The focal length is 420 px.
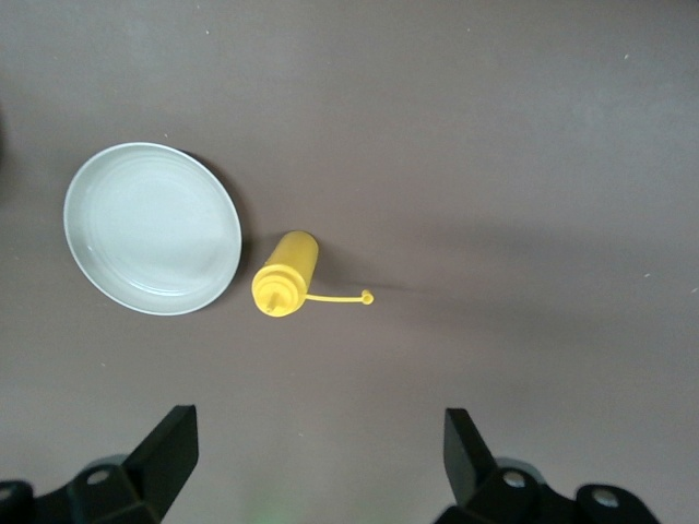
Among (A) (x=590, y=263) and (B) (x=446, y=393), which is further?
(B) (x=446, y=393)

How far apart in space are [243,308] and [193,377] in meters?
0.124

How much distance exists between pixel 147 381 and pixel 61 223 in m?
0.226

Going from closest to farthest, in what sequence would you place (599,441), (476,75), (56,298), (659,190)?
(476,75) < (659,190) < (56,298) < (599,441)

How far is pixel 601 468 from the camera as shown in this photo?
59.6 centimetres

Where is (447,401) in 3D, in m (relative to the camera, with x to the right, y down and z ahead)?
(0.127, 0.183, 0.561)

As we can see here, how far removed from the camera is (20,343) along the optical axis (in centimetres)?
54.3

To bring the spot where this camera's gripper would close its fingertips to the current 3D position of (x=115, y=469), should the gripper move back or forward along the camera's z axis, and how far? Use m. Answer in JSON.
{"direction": "back", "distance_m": 0.055}

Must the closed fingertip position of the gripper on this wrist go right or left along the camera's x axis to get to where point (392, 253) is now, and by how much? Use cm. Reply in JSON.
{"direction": "right", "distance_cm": 5.8}

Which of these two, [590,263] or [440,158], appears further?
[590,263]

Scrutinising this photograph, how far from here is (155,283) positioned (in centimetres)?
50.6

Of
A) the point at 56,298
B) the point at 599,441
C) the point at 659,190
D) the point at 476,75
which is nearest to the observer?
the point at 476,75

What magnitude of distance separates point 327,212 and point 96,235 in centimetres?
26.8

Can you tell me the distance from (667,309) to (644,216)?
12.9 cm

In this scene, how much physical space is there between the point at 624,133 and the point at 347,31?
317mm

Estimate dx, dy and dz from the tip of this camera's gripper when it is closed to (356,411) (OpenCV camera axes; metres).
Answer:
(0.017, 0.139, 0.405)

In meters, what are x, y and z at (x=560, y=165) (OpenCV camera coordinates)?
(0.232, -0.110, 0.468)

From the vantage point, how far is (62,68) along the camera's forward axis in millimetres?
441

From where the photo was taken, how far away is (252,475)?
1.990 ft

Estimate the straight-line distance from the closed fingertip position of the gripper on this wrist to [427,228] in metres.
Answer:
0.355

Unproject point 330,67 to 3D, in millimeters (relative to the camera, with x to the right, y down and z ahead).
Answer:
(-23, -205, 439)

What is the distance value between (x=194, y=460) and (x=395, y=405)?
44.9 centimetres

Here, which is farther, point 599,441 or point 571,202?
point 599,441

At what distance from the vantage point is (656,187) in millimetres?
474

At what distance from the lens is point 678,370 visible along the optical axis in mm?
547

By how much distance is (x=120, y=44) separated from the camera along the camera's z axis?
0.433 meters

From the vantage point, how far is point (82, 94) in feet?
1.472
